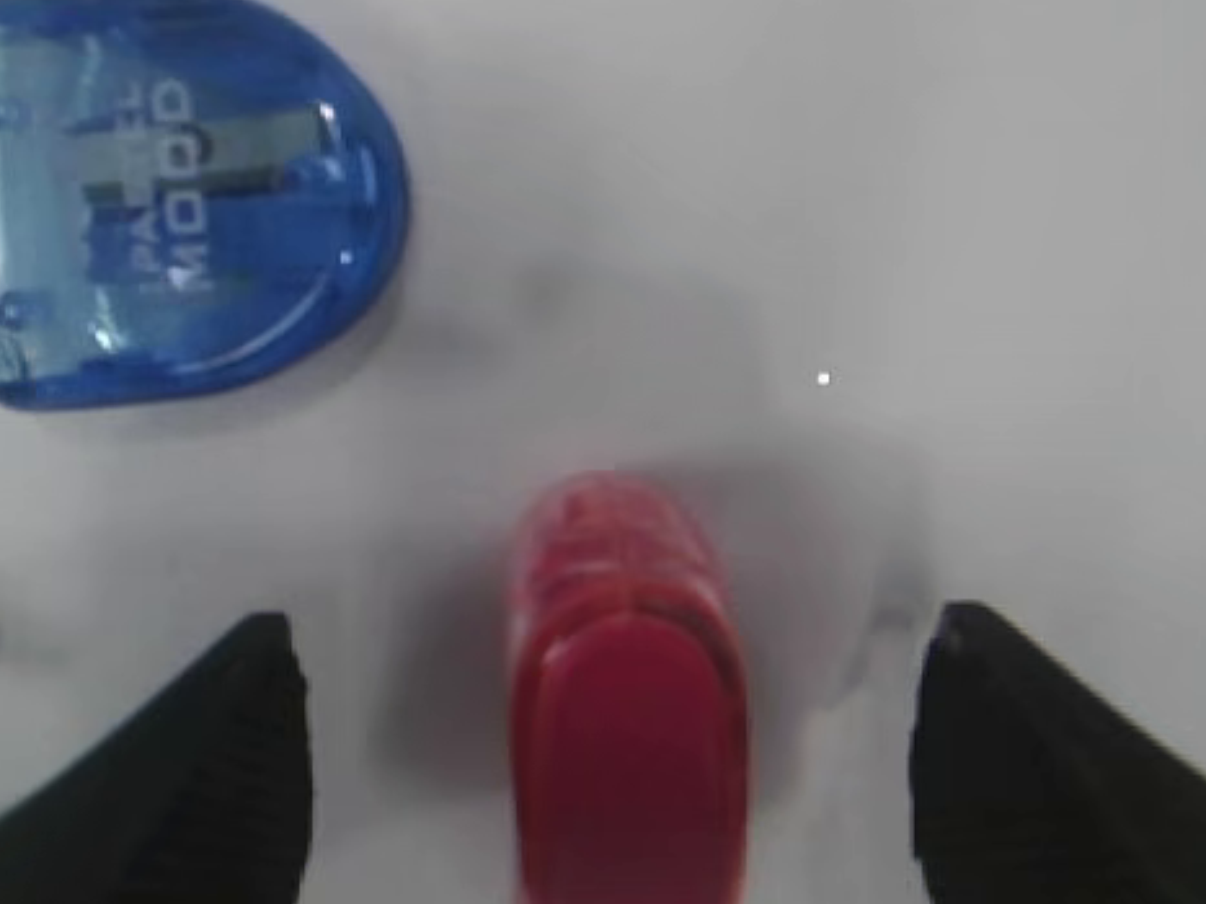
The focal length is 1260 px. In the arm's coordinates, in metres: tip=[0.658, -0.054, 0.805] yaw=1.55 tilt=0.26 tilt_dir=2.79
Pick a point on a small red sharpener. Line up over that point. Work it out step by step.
Small red sharpener: at (621, 742)
Where the gripper would land: (608, 646)
Offset right in the picture ≈ -0.001 m
Offset up in the picture ≈ 0.001 m
Picture right, in the arm's axes = (cos(yaw), sin(yaw)) = (cos(1.55), sin(1.55)) = (0.021, 1.000)
Picture up, in the arm's axes = (-sin(yaw), cos(yaw)) = (-1.000, 0.021)
Move = offset right × picture right + offset up × picture up = -0.001 × (0.021, 1.000) + 0.001 × (-1.000, 0.021) = (-0.001, -0.001) m
New position = tip + move = (0.658, -0.054) + (-0.001, -0.001) = (0.657, -0.055) m
Distance to move = √((-0.001)² + (-0.001)²) = 0.001 m
Already lined up (within 0.02 m)? 0.001 < 0.02, so yes
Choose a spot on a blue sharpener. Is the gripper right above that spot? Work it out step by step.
Blue sharpener: at (163, 197)
Where the gripper would land: (608, 646)
Offset right in the picture ≈ -0.038 m
Offset up in the picture ≈ 0.043 m
Picture right, in the arm's axes = (cos(yaw), sin(yaw)) = (cos(1.55), sin(1.55)) = (0.021, 1.000)
Picture up, in the arm's axes = (-sin(yaw), cos(yaw)) = (-1.000, 0.021)
Move = offset right × picture right + offset up × picture up = -0.038 × (0.021, 1.000) + 0.043 × (-1.000, 0.021) = (-0.044, -0.037) m
New position = tip + move = (0.658, -0.054) + (-0.044, -0.037) = (0.614, -0.091) m
Distance to move = √((-0.044)² + (-0.037)²) = 0.057 m
Lined up (within 0.02 m)? 0.057 ≥ 0.02, so no
